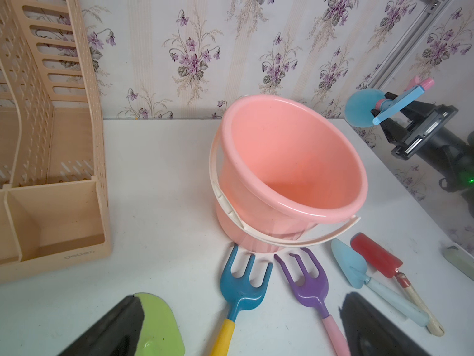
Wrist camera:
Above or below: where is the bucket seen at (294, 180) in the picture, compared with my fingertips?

Above

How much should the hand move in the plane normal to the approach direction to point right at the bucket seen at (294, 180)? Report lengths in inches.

Right by 4.0 in / down by 3.7 in

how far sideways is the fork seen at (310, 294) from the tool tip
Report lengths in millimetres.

Right by 111 mm

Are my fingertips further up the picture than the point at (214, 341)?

Yes

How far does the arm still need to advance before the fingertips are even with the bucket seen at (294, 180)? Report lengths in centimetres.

31.7 cm

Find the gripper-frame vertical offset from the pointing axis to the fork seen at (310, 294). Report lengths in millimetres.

Down by 220 mm

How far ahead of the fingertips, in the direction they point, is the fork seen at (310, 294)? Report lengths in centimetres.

17.1 cm

